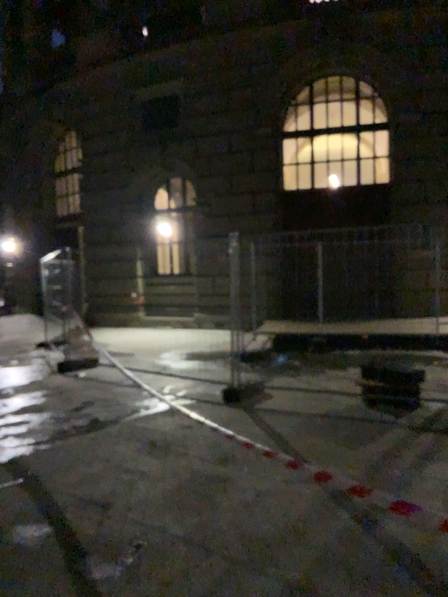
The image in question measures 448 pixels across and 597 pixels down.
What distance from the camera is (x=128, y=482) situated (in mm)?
3502

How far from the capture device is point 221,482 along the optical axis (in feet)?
11.4

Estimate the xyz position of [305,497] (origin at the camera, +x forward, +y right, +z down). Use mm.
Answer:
(3262, 537, 1331)

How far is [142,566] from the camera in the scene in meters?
2.48

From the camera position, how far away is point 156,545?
267cm

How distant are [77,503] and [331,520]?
1577 millimetres

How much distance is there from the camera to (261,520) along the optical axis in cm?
294

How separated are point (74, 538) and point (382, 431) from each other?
2.86 meters

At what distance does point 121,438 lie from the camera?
4.45 metres

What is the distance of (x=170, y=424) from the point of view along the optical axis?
4.91 metres

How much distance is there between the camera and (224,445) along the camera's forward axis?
4277 mm

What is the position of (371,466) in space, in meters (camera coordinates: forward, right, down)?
(3.83, 1.13, 1.33)

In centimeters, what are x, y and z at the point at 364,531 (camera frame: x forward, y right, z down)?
(281, 79, 134)

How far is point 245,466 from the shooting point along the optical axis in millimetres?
3779
